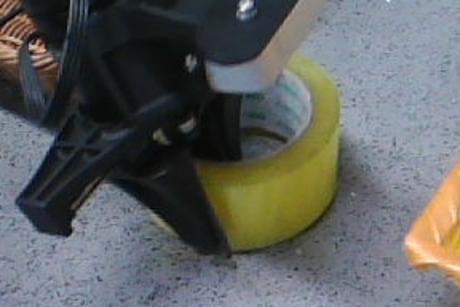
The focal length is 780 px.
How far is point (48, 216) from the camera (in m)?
0.312
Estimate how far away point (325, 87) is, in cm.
41.4
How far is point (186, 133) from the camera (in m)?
0.340
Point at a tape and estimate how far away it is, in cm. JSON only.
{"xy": [269, 195], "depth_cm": 37.8}
